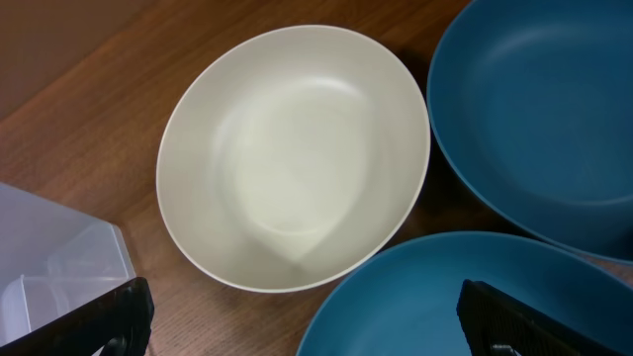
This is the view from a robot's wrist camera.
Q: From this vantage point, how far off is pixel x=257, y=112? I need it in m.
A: About 0.293 m.
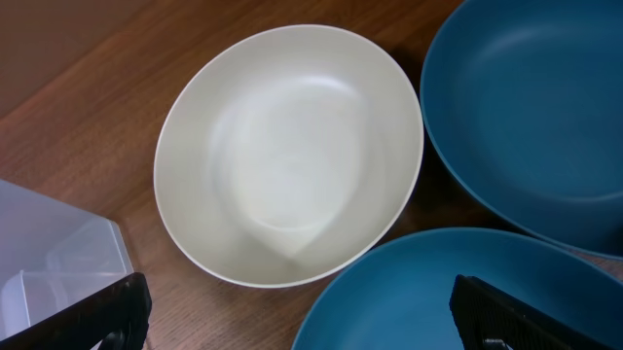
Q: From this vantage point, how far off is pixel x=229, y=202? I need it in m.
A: About 0.269 m.
